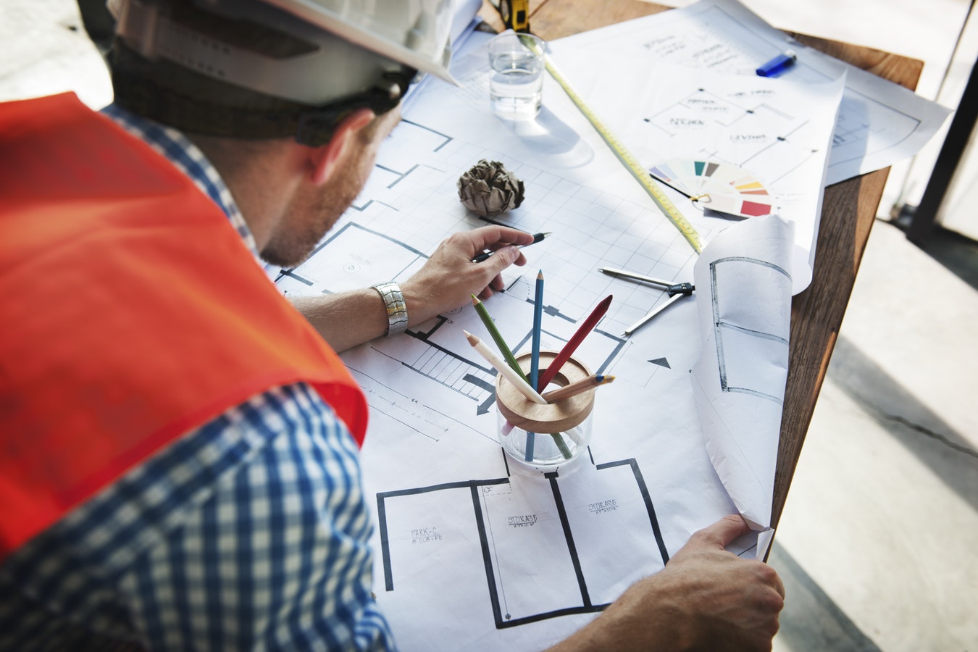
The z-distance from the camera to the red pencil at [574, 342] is 31.7 inches.
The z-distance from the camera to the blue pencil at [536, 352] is 32.3 inches.
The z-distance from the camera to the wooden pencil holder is 30.4 inches.
